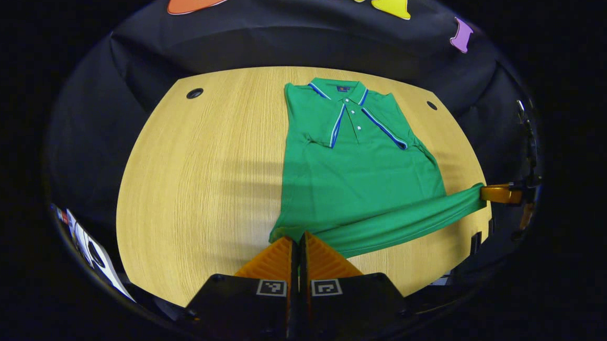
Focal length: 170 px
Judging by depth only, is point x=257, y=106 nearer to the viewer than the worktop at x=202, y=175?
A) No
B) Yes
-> A
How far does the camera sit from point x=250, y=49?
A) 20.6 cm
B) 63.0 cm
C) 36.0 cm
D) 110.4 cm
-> C
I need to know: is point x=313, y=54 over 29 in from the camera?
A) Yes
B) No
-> B
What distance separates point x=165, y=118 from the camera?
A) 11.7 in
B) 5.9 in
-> A
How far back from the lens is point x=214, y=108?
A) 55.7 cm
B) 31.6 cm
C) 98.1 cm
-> B
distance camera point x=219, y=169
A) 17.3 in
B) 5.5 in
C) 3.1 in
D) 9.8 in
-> D
